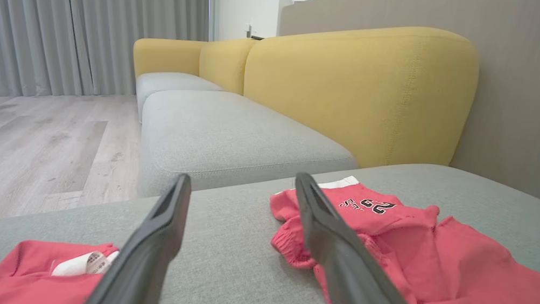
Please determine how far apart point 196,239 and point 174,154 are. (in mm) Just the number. 359
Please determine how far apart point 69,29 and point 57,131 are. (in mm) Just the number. 1754
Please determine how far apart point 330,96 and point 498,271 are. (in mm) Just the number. 737
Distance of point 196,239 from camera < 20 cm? Nope
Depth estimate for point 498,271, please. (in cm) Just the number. 25.8
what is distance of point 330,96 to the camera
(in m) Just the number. 0.931
